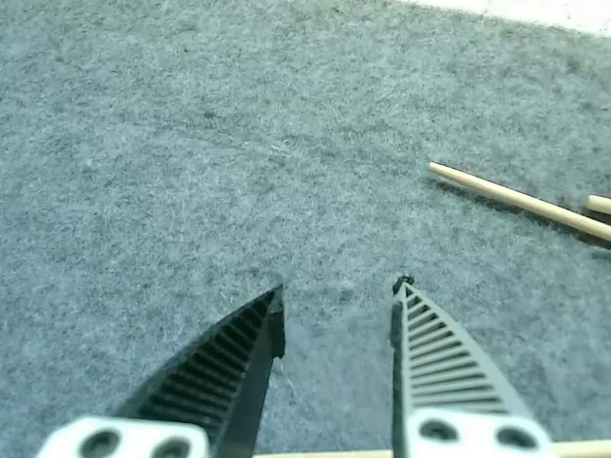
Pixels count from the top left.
Give me the range from the camera to the spot at pixel (71, 169). (Unit: mm) Answer in a sentence.
The distance between the lens and the spot at pixel (71, 169) is 210mm.
For this image, is the camera closer to the spot at pixel (529, 366) or not, when compared with the spot at pixel (289, 256)?
yes
How far is the spot at pixel (18, 172) from me, looking through this camera? (Unit: mm) Answer in a sentence.
Seen from the camera, the spot at pixel (18, 172) lies at a depth of 212mm.
Estimate depth: the spot at pixel (434, 247). (Unit: mm) Tell me briefly.
The scene depth at the spot at pixel (434, 247) is 176mm.
